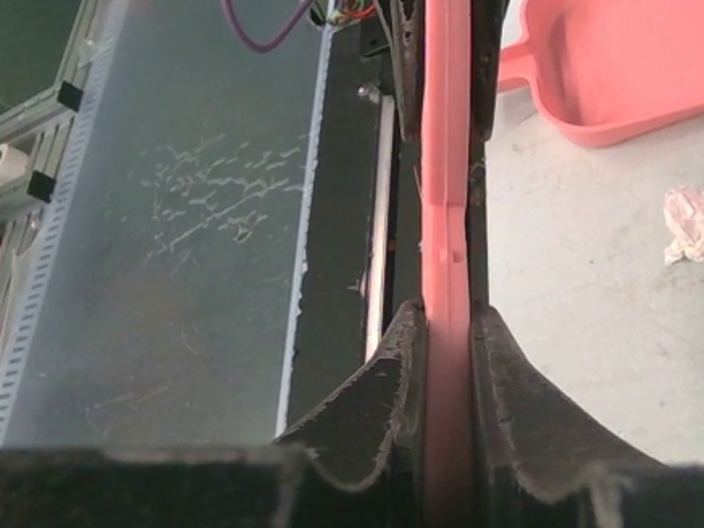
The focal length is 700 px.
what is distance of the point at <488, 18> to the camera 162 mm.
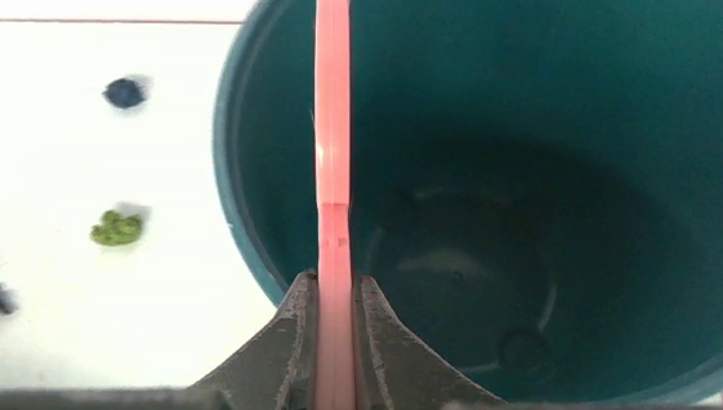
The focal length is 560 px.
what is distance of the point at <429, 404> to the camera 71 mm.
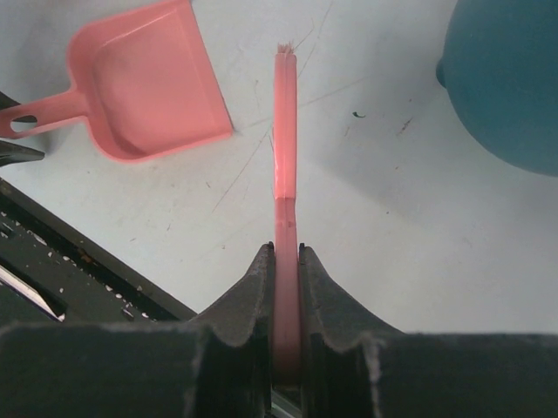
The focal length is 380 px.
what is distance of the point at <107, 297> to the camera 387 mm.
